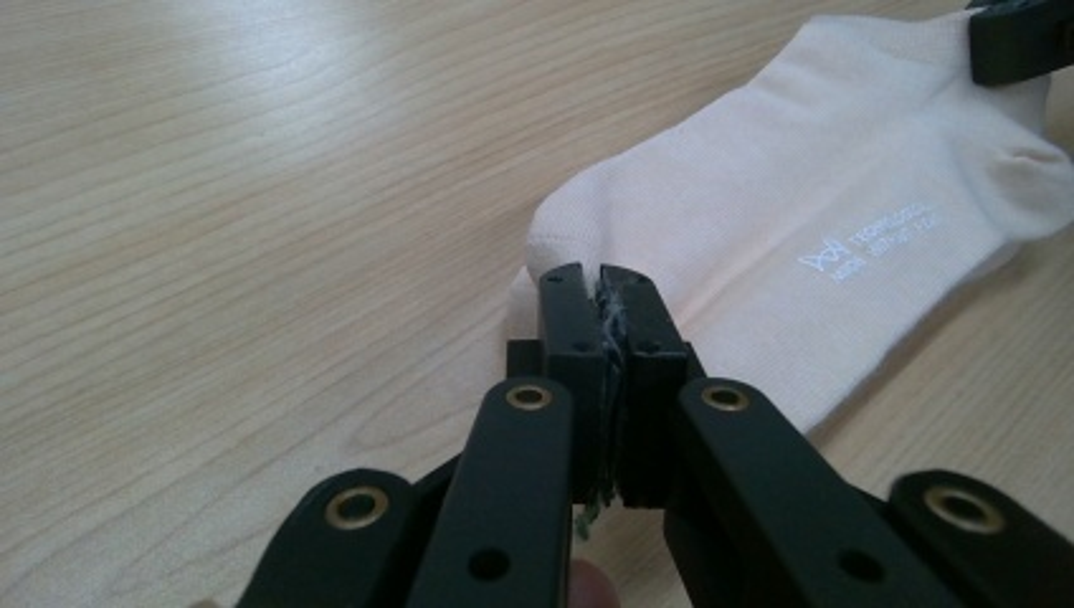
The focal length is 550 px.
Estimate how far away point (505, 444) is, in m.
0.064
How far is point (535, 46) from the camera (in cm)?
20.4
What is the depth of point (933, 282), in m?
0.130
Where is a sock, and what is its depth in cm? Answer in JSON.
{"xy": [854, 183], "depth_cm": 14.6}
